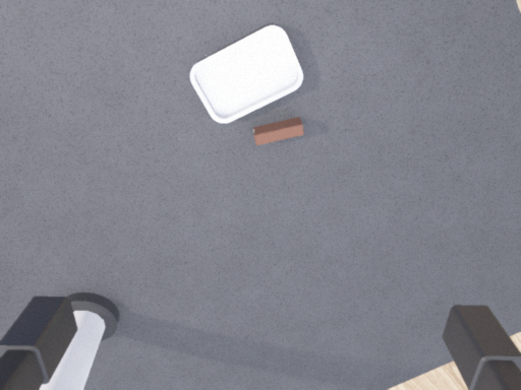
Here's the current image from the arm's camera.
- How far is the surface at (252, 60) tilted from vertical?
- 90 deg
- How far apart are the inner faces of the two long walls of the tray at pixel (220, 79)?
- 6 cm
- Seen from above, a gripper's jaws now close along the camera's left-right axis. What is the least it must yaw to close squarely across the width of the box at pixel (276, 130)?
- 81 deg
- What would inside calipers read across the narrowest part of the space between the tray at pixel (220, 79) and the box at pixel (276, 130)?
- 2 cm
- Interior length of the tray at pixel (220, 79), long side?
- 10 cm
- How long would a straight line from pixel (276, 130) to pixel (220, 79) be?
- 8 cm
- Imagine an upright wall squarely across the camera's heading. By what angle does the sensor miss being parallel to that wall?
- 59 deg
